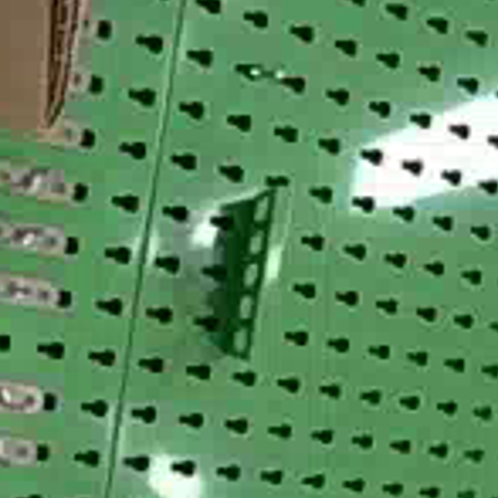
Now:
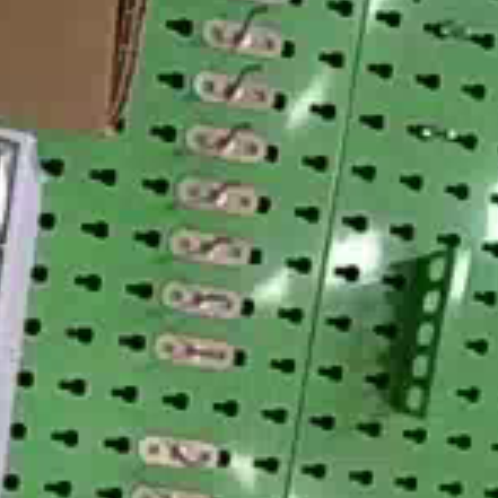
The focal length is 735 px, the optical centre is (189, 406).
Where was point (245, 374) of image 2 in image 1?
[70, 315]
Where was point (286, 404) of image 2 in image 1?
[114, 347]
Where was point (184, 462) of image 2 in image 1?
[8, 406]
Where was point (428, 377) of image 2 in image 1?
[256, 320]
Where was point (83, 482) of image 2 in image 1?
out of view
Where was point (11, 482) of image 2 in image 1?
out of view
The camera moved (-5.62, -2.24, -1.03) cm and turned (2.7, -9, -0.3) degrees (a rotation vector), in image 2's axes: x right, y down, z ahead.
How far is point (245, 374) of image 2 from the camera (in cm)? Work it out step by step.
Match in image 1: (70, 315)
Lens distortion: small
Corrected for the turn = (70, 315) rotated by (-2.7, 9, 0.3) degrees = (187, 351)
Disparity in x = 187 - 245 = -58 px
Pixels from centre = 187 - 189 = -2 px
Depth = (focal length · move right - pixels from centre · move ahead) / disparity = (735 · (-5.62) - (-2) · (-1.03)) / (-58) = (-4130.7 - 2.06) / (-58) = -4132.76 / (-58) = 71.3 cm
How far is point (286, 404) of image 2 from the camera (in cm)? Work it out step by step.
Match in image 1: (114, 347)
Lens distortion: small
Corrected for the turn = (114, 347) rotated by (-2.7, 9, 0.3) degrees = (230, 382)
Disparity in x = 230 - 286 = -56 px
Pixels from centre = 230 - 189 = 41 px
Depth = (focal length · move right - pixels from centre · move ahead) / disparity = (735 · (-5.62) - 41 · (-1.03)) / (-56) = (-4130.7 - (-42.23)) / (-56) = -4088.47 / (-56) = 73.0 cm
